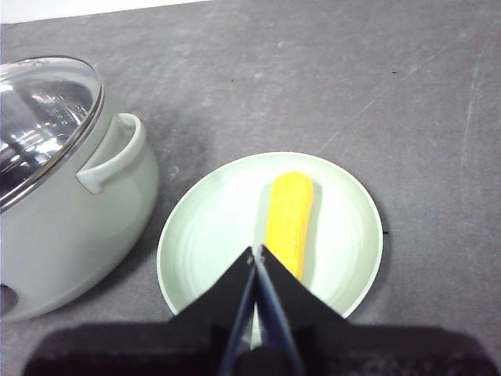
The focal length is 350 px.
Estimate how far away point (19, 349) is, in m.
0.320
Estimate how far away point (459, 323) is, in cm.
25.9
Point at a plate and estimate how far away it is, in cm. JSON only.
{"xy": [203, 234], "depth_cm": 35.2}
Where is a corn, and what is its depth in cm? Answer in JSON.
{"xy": [288, 222], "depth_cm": 29.9}
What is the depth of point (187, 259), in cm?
33.5
